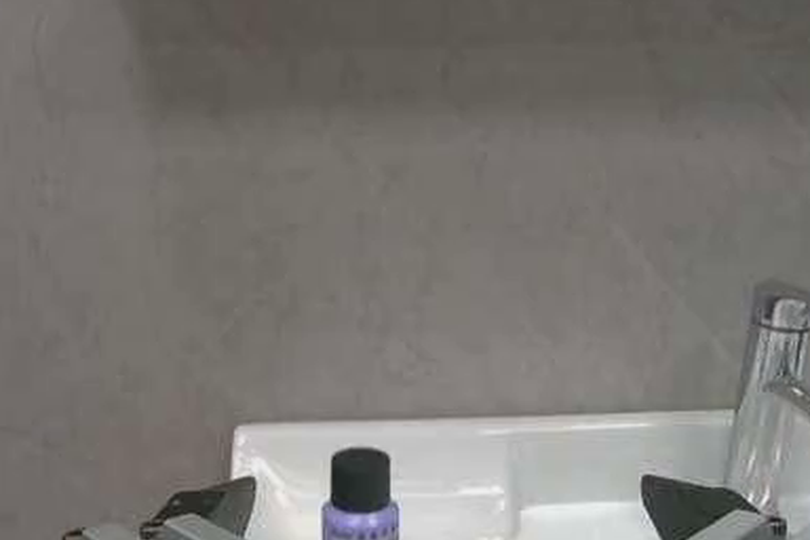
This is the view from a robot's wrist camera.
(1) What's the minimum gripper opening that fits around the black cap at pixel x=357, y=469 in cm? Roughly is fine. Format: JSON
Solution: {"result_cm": 3}
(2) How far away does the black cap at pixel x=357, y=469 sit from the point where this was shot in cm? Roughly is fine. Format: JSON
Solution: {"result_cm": 46}
